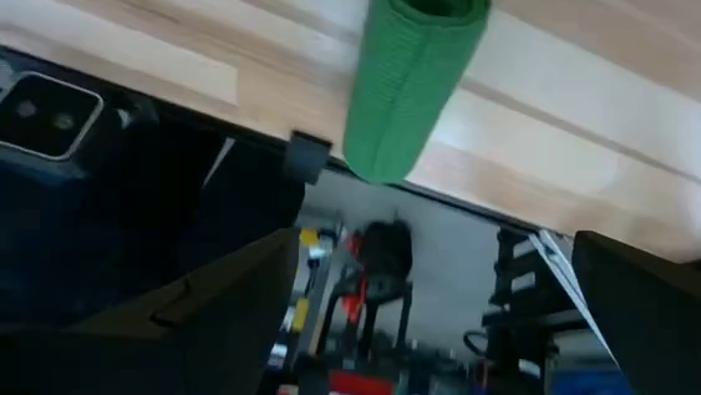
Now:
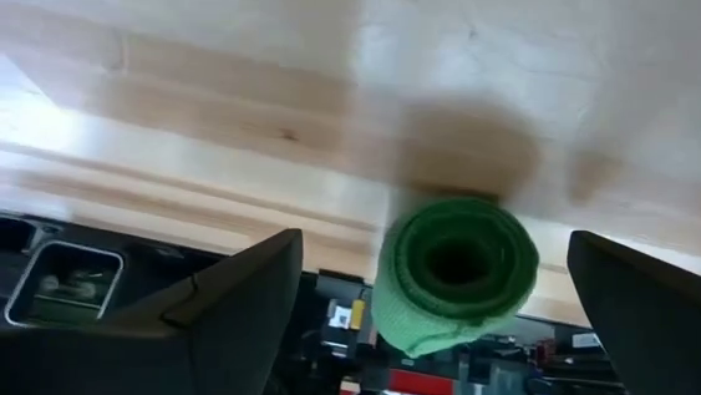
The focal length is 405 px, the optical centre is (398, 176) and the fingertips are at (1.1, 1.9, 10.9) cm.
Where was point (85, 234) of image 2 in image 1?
[62, 72]
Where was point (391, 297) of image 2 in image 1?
[382, 16]
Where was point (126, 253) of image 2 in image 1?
[106, 96]
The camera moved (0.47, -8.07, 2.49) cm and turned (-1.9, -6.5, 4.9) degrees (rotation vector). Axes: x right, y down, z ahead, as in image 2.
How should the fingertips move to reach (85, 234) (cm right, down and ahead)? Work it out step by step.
Match in image 1: (62, 72)
Lens distortion: small
Corrected for the turn = (62, 72) rotated by (1.9, 6.5, -4.9) degrees = (124, 92)
Parallax in y = 92 - 234 = -142 px
Pixels from centre = 92 - 176 = -84 px
Depth = (focal length * move down - pixels from centre * move ahead) / parallax = (405 * (-8.07) - (-84) * 2.49) / (-142) = (-3268.35 - (-209.16)) / (-142) = -3059.19 / (-142) = 21.5 cm
Right of the camera: about -16.9 cm
Down from the camera: about 3.1 cm
Offset = (right, down, depth) - fingertips = (-16.9, 3.1, 21.5) - (1.1, 1.9, 10.9) = (-18.0, 1.2, 10.6) cm
Is that point where the fingertips would close? no
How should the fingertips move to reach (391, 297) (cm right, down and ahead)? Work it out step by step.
Match in image 1: (382, 16)
Lens distortion: small
Corrected for the turn = (382, 16) rotated by (1.9, 6.5, -4.9) degrees = (414, 0)
Parallax in y = 0 - 297 = -297 px
Pixels from centre = 0 - 176 = -176 px
Depth = (focal length * move down - pixels from centre * move ahead) / parallax = (405 * (-8.07) - (-176) * 2.49) / (-297) = (-3268.35 - (-438.24)) / (-297) = -2830.11 / (-297) = 9.5 cm
Right of the camera = (x - centre x) * depth / focal length = (391 - 398) * 9.5 / 405 = -0.2 cm
Down from the camera = (y - centre y) * depth / focal length = (297 - 176) * 9.5 / 405 = 2.8 cm
Offset = (right, down, depth) - fingertips = (-0.2, 2.8, 9.5) - (1.1, 1.9, 10.9) = (-1.3, 0.9, -1.4) cm
Is that point where the fingertips would close? yes
